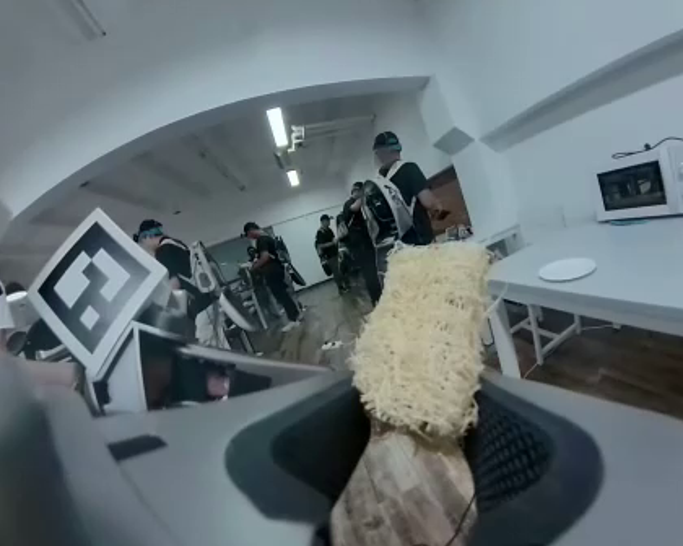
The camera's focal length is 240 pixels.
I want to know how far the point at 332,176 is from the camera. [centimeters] about 545 centimetres
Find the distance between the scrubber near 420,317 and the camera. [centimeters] about 10 centimetres
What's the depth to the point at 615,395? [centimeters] about 59 centimetres
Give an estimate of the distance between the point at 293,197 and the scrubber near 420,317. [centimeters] about 574 centimetres
